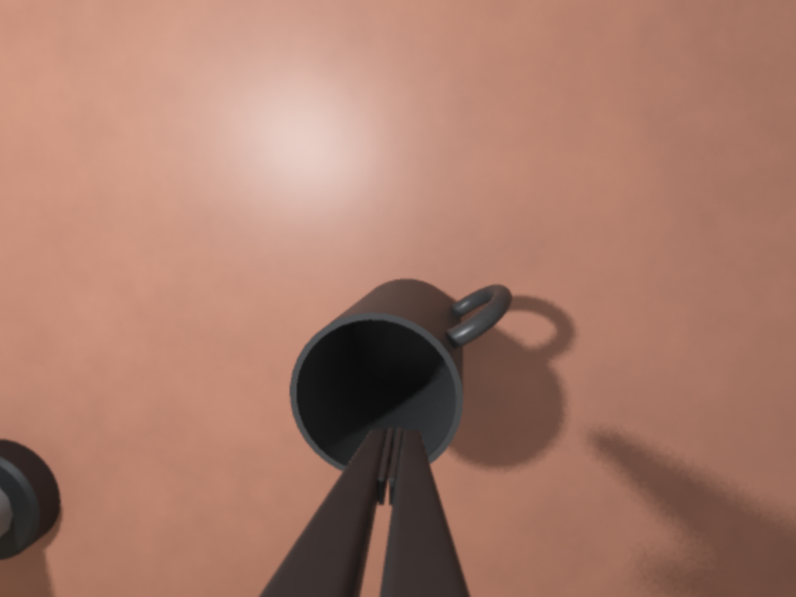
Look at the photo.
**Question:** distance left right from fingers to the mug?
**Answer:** 18 mm to the left.

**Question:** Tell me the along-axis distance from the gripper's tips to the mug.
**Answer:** 164 mm.

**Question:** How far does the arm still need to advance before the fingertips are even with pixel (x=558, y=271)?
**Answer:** 162 mm.

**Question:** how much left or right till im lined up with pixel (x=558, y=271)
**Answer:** 95 mm to the right.

